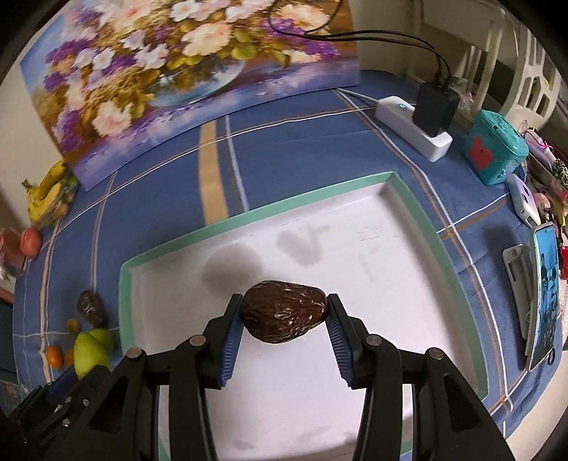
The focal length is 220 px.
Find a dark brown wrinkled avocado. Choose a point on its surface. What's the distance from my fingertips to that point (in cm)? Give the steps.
Where the fingertips would meet: at (284, 303), depth ≈ 12.9 cm
Dark brown wrinkled avocado: at (284, 310), depth ≈ 9.6 cm
Ahead = object depth − fingertip depth = 9.6 − 12.9 = -3.3 cm
Right of the fingertips ≈ 0.0 cm
Down from the fingertips ≈ -0.6 cm
Straight-line distance = √(ahead² + right² + down²) = √((-3.3)² + 0.0² + (-0.6)²) = 3.4 cm
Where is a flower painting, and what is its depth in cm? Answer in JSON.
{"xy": [170, 78], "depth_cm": 23.4}
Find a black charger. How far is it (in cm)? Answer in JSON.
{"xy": [422, 121], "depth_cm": 19.9}
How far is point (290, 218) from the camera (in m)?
0.20
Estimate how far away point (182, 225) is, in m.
0.22
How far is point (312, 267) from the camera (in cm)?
18.7
